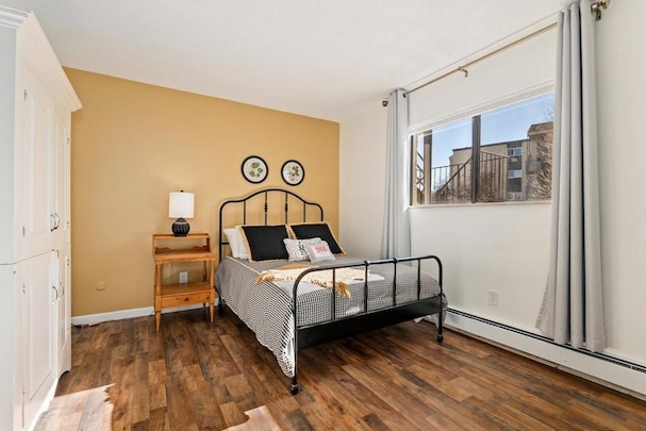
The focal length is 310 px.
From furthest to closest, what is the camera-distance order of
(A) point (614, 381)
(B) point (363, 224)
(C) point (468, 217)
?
(B) point (363, 224) → (C) point (468, 217) → (A) point (614, 381)

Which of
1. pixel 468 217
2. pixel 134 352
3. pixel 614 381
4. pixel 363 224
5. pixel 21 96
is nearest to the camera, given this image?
pixel 21 96

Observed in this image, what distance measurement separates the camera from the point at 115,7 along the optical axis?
215cm

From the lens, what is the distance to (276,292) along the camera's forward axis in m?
2.14

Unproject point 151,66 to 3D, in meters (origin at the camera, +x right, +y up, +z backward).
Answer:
(-1.60, 1.39, -2.97)

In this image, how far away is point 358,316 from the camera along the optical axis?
2.19 m

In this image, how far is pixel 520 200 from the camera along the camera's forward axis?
2.51 meters

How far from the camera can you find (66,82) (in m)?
1.91

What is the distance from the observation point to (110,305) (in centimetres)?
317

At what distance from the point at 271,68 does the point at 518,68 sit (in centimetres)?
211

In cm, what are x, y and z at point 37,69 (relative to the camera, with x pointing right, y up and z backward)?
(-142, 72, -159)

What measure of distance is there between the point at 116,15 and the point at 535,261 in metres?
3.53

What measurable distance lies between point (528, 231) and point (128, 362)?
3162 millimetres

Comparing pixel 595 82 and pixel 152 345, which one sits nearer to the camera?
pixel 595 82

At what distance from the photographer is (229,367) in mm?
2218

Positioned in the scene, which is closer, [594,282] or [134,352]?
[594,282]

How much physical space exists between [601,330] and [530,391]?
60cm

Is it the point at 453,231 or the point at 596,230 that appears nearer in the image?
the point at 596,230

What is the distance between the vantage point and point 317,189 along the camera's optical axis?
448 centimetres

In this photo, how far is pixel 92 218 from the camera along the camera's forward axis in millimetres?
3119

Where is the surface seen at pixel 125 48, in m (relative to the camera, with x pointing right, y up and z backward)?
(-1.65, 1.39, -2.65)

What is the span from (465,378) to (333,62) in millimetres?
2726

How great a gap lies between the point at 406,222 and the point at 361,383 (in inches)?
73.1
